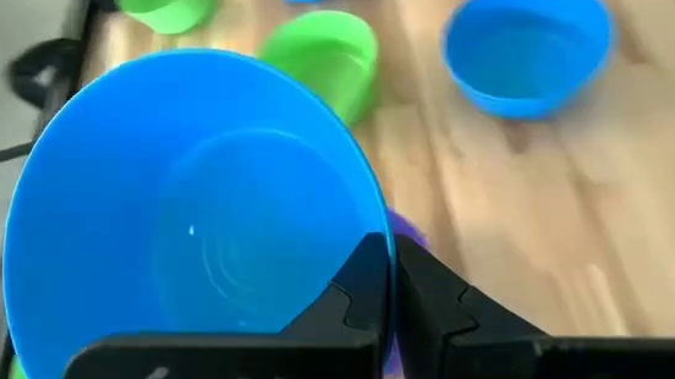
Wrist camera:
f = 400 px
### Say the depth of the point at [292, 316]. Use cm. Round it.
Around 14 cm.

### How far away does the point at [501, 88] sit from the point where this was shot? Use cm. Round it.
Around 33 cm.

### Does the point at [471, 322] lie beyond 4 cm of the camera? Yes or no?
Yes.

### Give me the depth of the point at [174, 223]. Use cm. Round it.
Around 15 cm.

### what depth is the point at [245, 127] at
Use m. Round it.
Around 0.14 m.

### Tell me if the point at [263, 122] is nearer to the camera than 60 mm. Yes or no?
No.

